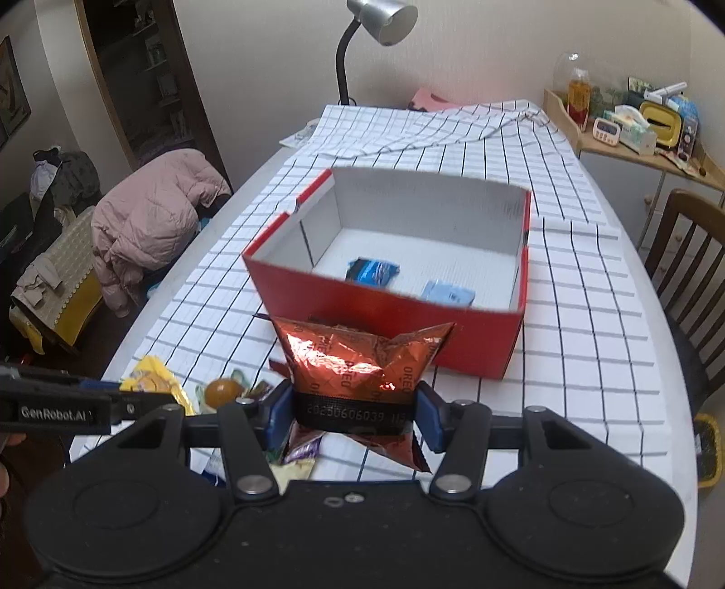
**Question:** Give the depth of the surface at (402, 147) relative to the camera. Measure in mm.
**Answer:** Maybe 726mm.

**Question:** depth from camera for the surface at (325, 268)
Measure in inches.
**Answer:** 18.7in.

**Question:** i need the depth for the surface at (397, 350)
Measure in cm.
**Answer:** That's 13.6cm.

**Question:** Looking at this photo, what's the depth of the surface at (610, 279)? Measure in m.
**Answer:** Estimated at 0.380m.

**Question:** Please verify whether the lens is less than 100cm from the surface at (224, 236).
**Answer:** Yes.

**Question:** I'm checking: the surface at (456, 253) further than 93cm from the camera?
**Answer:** No.

